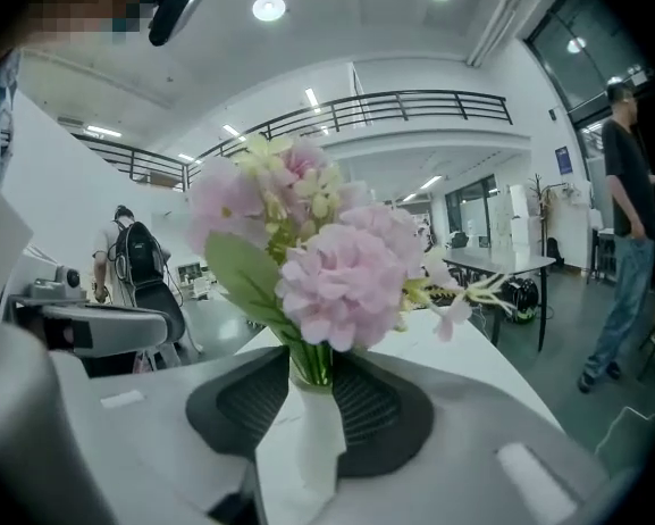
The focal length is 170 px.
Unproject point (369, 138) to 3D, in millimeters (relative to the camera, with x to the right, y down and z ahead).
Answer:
(689, -1960, 2333)

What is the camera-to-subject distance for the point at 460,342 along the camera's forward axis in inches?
13.36

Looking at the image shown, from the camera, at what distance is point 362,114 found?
2.482 m

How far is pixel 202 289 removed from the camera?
13.223 feet

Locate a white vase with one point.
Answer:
(310,436)

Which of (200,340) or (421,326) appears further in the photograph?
(200,340)

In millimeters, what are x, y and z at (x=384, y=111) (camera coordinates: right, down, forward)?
(1060, -2685, 2420)

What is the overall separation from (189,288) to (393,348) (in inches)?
204.43

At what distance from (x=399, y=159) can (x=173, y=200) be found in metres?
4.885

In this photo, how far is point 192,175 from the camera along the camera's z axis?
329.9cm

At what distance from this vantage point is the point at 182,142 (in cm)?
398.2

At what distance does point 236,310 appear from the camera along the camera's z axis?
113.01 inches

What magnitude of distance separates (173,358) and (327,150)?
3.253 meters

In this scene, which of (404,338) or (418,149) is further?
(418,149)

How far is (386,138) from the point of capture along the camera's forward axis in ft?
7.559

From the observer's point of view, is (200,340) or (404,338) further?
(200,340)

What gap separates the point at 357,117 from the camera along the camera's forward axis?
100.32 inches

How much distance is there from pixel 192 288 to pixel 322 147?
466.1 cm
